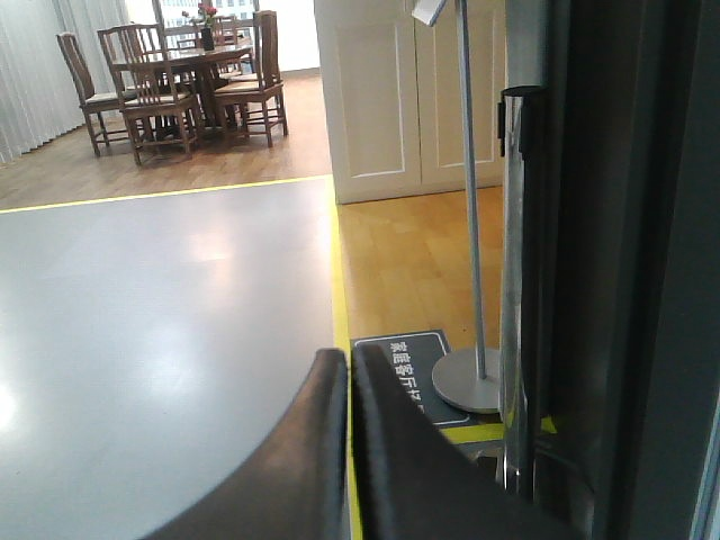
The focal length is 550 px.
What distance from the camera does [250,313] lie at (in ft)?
6.928

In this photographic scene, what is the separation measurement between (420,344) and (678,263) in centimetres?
151.1

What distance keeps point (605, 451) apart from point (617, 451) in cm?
1.5

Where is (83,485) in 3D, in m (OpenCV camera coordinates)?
(-0.680, 0.619, 1.462)

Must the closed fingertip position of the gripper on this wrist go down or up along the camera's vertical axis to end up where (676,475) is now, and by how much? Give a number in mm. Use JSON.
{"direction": "down", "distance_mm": 110}

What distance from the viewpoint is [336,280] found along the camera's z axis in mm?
2242

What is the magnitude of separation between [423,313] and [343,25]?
4.843 feet

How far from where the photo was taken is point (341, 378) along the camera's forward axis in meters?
0.100

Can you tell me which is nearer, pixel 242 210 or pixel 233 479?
pixel 233 479

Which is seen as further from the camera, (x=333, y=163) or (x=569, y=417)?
(x=333, y=163)

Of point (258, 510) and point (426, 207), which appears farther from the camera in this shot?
point (426, 207)

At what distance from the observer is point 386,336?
6.065 ft

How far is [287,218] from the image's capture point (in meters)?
2.928

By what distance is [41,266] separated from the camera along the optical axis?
9.215 ft

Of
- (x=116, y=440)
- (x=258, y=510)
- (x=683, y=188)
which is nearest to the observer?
(x=258, y=510)

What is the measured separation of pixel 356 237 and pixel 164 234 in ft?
3.528

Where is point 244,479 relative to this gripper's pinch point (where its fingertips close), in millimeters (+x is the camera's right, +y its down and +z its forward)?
(-13, 0, -49)

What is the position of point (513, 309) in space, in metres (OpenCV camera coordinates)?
(0.305, 0.112, 1.003)

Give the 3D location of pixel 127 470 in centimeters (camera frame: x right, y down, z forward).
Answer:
(-57.5, 59.1, 148.7)

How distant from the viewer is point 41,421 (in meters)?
1.727

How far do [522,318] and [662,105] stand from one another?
0.717 m

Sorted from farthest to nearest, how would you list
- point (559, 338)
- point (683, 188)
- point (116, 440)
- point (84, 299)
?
point (84, 299)
point (116, 440)
point (559, 338)
point (683, 188)

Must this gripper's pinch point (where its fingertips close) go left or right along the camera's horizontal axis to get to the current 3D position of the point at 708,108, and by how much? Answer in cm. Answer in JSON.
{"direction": "right", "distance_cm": 17.2}

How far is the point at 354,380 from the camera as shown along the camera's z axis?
0.329 feet

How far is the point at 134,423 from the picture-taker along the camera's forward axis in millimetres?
1653

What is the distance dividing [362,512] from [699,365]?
0.292 metres

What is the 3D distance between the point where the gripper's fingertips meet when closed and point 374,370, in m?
0.020
